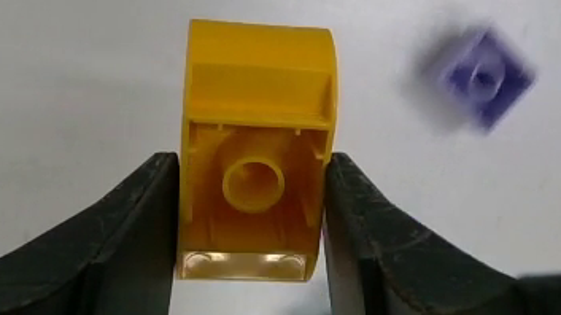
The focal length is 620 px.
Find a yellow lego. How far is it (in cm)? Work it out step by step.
Pixel: (259, 81)
Endpoints: (251, 279), (264, 26)
Size in the image = sqrt((264 - 251)**2 + (279 - 26)**2) = 253 px
Real size ~ 5.6 cm
Distance from the camera = focal length * real size / size in the image = 620 * 5.6 / 253 = 13.7 cm
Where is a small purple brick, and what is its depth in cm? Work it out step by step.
Pixel: (479, 72)
Endpoints: (450, 44), (511, 106)
Size in the image = sqrt((511 - 450)**2 + (106 - 44)**2) = 87 px
Real size ~ 3.5 cm
Distance from the camera = focal length * real size / size in the image = 620 * 3.5 / 87 = 24.9 cm
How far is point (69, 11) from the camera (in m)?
0.245
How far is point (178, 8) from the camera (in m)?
0.251
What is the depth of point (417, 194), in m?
0.269
